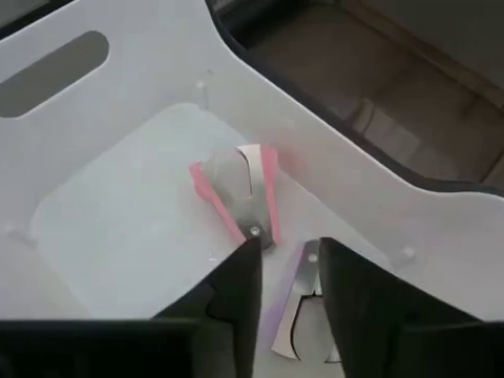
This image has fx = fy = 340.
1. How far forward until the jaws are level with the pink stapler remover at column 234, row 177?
Around 6.8 cm.
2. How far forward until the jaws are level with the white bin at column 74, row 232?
Around 5.9 cm.
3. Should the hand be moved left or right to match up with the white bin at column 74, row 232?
Left.
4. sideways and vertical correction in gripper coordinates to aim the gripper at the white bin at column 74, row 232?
Left 10.7 cm, down 2.3 cm.
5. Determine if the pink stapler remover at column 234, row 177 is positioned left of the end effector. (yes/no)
Yes.
